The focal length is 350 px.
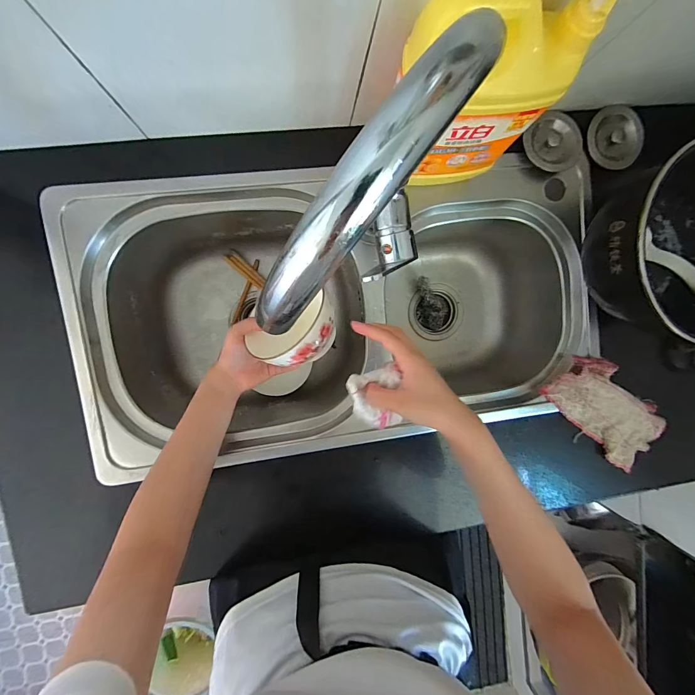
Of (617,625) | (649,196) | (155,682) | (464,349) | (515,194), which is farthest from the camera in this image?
(617,625)

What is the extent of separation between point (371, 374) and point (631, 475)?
50.2cm

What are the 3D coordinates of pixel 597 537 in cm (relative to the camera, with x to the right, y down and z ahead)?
(83.1, 63.1, 116.7)

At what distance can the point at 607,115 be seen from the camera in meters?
0.48

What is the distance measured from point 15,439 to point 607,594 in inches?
67.79

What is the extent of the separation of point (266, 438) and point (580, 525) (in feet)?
4.11

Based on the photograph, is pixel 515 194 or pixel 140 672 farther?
pixel 515 194

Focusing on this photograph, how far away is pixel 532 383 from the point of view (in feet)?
1.76

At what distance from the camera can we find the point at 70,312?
1.408ft

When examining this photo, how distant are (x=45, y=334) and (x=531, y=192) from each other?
704mm

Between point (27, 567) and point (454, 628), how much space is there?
0.55 m

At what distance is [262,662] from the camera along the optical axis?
14.05 inches

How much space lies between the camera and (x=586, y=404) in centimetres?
52.0

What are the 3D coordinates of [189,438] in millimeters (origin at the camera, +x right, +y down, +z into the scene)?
(-183, 106, 407)

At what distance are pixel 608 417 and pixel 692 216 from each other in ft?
0.99

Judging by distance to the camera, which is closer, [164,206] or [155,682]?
[164,206]

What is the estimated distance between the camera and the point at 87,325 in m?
0.44

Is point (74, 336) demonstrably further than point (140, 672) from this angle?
Yes

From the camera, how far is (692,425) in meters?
0.62

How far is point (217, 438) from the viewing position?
43.1 centimetres

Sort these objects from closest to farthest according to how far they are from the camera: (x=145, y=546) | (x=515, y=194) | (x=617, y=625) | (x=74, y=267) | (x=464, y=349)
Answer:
(x=145, y=546)
(x=74, y=267)
(x=515, y=194)
(x=464, y=349)
(x=617, y=625)

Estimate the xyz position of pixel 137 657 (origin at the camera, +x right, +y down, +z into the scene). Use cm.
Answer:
(-16.0, 23.6, 26.8)

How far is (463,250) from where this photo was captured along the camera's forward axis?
651 mm
